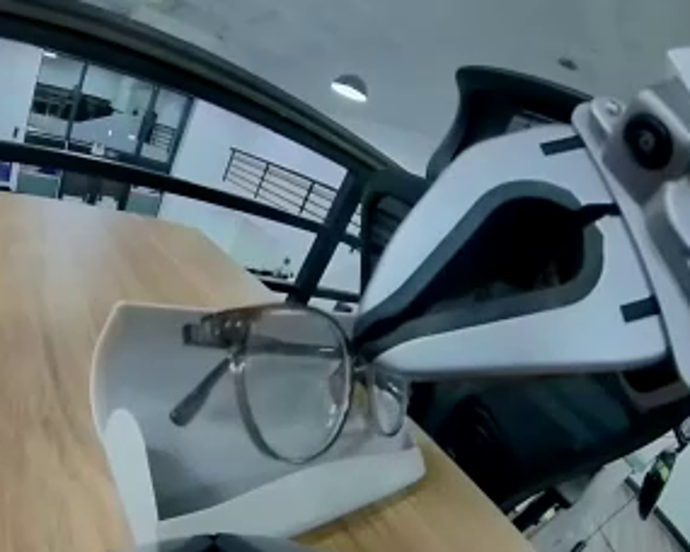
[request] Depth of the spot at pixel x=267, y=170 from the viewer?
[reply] 272.3 inches
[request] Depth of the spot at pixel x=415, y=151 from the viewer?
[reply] 223.5 inches
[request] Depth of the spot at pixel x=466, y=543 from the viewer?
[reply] 7.0 inches
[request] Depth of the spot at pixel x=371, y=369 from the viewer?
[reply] 5.6 inches
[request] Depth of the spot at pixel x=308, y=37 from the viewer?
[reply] 212.4 inches
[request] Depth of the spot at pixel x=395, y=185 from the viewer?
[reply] 21.4 inches
